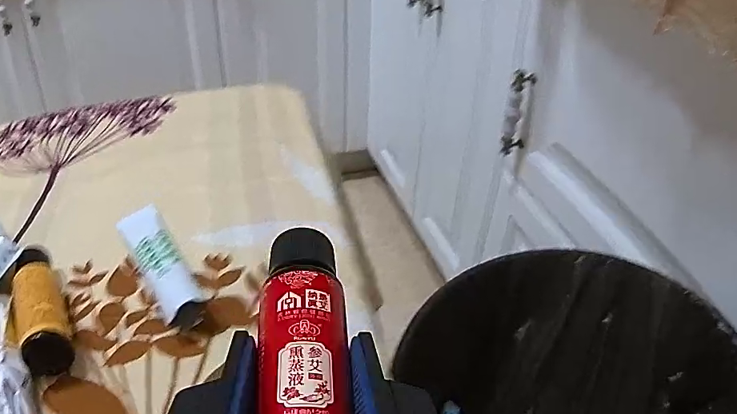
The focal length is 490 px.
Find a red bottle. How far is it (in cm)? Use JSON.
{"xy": [304, 390], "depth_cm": 10.4}
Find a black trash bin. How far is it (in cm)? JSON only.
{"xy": [531, 340], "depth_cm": 34.1}
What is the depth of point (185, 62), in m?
1.06
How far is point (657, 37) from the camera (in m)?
0.34
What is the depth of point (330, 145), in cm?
129.6
